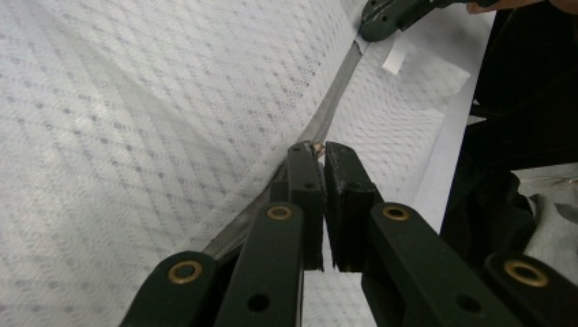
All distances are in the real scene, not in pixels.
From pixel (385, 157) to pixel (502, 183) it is 19.1 cm.
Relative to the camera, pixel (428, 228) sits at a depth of 6.6 cm.
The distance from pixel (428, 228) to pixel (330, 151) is 4.3 cm.
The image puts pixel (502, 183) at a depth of 28.6 cm.
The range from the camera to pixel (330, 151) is 10.0 cm.
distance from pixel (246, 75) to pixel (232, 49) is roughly 1.3 cm
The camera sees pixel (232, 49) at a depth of 13.3 cm.
